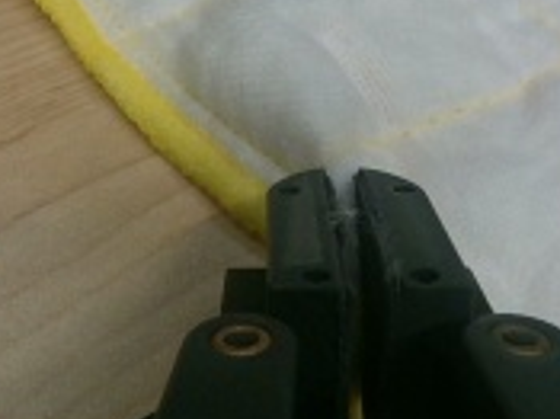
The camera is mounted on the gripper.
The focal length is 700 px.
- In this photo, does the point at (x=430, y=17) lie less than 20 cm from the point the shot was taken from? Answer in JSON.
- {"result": true}
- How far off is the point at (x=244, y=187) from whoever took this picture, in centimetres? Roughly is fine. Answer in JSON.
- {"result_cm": 11}
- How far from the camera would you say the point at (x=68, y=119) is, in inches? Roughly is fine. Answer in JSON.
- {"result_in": 5}
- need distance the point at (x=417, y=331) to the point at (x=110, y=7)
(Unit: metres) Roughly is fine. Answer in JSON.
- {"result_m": 0.09}
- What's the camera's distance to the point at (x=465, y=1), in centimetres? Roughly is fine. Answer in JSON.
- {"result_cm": 15}
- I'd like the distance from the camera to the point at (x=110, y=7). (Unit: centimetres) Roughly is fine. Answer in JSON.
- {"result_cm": 13}
